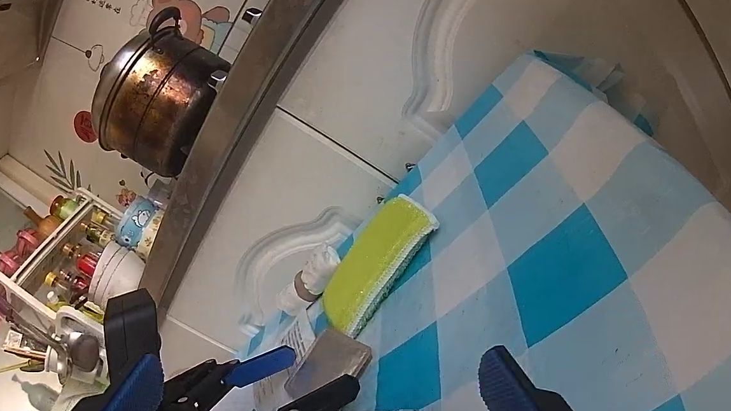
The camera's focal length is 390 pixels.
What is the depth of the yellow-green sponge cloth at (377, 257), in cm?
32.4
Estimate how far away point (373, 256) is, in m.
0.318
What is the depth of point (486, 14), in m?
0.308
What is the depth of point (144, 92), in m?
0.567
